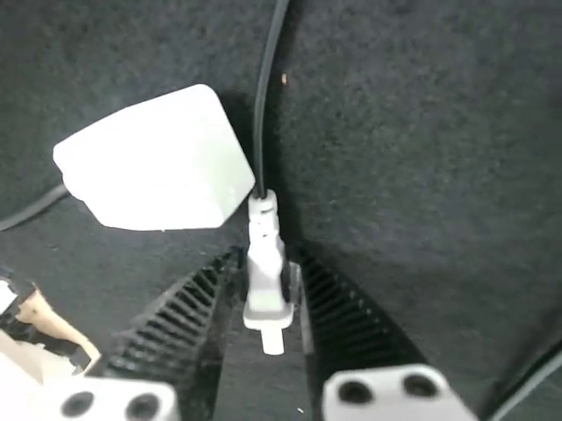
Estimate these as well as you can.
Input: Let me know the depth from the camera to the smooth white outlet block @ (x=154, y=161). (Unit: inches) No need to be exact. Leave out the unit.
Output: 4
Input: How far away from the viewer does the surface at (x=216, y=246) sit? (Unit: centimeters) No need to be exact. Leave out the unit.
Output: 14
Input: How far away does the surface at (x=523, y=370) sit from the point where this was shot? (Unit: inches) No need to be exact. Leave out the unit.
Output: 5
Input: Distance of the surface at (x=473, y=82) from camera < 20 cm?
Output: Yes.
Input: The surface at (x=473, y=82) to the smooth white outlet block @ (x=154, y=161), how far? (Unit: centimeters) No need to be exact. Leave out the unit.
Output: 7
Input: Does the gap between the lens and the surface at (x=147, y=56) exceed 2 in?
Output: Yes.
